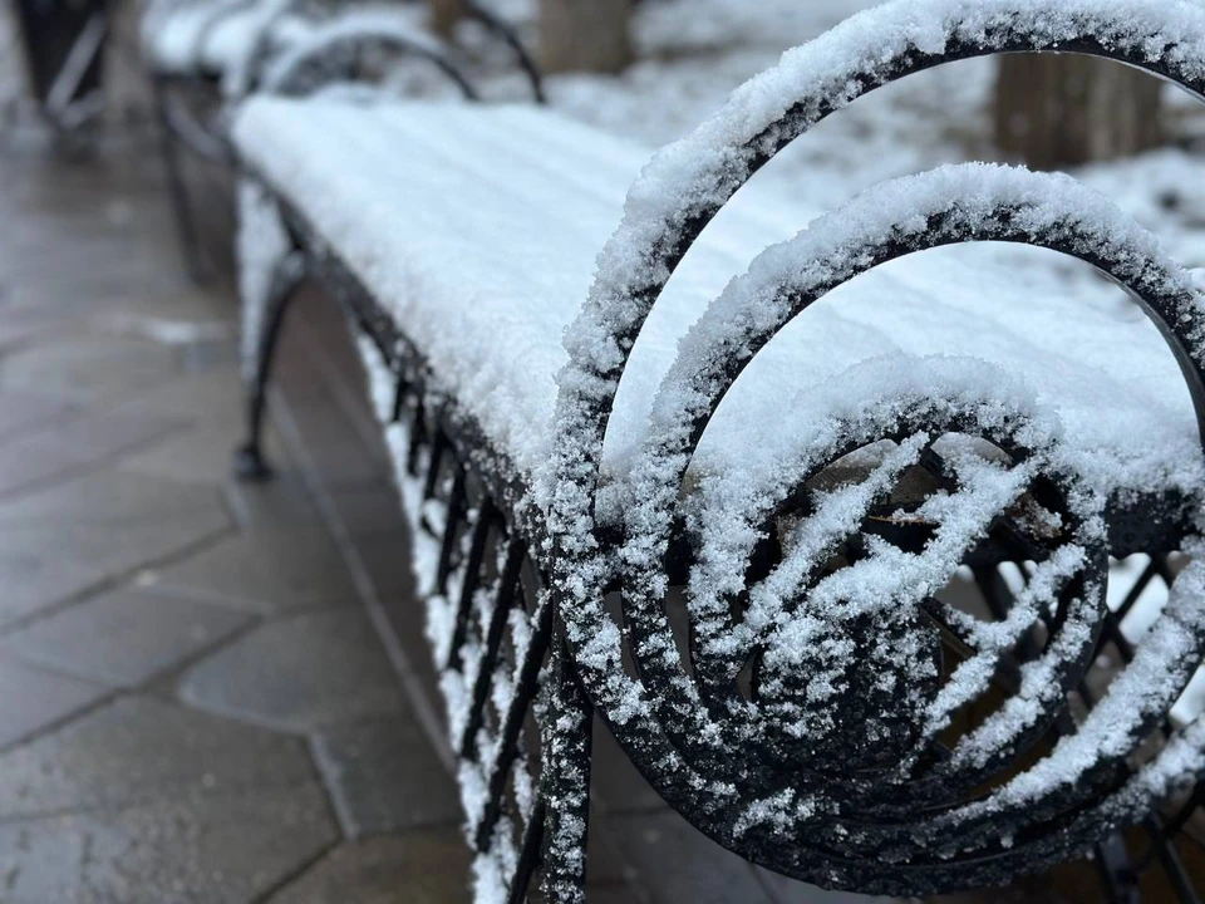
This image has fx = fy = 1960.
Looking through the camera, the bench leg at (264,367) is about 2.76 m away.
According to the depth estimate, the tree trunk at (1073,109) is 3.96 m from the camera.
